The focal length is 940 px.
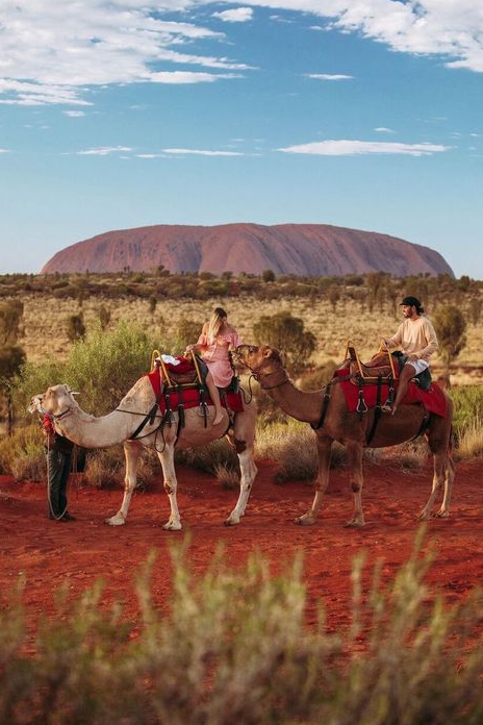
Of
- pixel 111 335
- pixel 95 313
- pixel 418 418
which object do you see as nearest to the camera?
pixel 418 418

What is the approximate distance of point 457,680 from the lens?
13.0ft

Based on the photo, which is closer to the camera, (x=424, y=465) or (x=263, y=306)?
(x=424, y=465)

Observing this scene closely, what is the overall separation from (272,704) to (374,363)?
6.79 meters

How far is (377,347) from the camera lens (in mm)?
40751

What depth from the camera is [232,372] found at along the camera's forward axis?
421 inches

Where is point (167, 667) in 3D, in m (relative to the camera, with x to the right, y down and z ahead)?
(-0.30, 1.21, 3.72)

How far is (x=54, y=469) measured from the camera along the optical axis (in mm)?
10545

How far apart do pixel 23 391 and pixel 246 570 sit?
10184mm

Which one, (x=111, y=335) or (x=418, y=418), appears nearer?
(x=418, y=418)

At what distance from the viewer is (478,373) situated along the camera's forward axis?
3206 centimetres

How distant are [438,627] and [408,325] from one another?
23.2ft

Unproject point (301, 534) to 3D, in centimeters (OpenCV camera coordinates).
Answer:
(63, 180, 980)

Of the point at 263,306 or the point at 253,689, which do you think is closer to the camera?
the point at 253,689

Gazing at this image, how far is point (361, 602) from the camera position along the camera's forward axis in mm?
7075

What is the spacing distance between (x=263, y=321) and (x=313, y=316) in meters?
25.1

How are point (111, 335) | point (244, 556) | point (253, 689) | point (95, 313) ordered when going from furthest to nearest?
1. point (95, 313)
2. point (111, 335)
3. point (244, 556)
4. point (253, 689)

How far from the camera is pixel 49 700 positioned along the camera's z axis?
385 centimetres

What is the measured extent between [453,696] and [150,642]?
1.25 meters

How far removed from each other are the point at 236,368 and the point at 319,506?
6.21ft

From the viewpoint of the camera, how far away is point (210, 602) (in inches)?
150

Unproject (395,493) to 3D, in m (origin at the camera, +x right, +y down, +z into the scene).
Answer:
(2.07, 1.76, 12.64)

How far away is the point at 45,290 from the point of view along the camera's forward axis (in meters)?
74.4
